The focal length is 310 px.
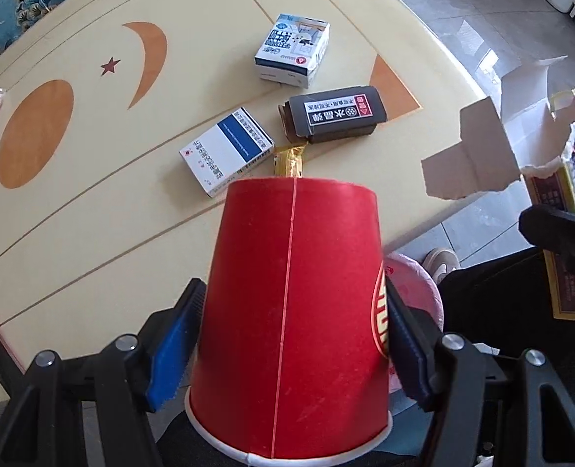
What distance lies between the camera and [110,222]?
1.040ft

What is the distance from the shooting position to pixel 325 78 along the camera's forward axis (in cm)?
33.3

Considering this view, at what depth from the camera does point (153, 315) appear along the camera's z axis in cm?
9.3

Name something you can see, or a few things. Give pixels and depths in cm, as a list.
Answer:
- pink bin [416, 280]: 50.6 cm
- red cup [292, 325]: 7.6 cm

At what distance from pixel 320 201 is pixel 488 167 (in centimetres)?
6.7

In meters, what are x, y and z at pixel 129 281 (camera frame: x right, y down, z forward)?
(-0.176, 0.057, 0.306)

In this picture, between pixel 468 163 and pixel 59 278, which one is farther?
pixel 59 278

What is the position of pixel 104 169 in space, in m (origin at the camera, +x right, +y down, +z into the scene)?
(-0.231, -0.076, 0.328)

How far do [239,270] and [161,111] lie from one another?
0.333 meters

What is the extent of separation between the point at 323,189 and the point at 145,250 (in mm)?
284

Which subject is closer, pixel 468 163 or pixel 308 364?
pixel 308 364

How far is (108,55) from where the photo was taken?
36.0cm

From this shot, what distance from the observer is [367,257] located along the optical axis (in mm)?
86

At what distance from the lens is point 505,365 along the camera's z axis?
6.8cm

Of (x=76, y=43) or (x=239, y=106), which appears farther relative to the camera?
(x=76, y=43)

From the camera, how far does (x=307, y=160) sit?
31.8cm

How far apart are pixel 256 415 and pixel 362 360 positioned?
33mm

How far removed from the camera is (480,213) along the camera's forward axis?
0.761m
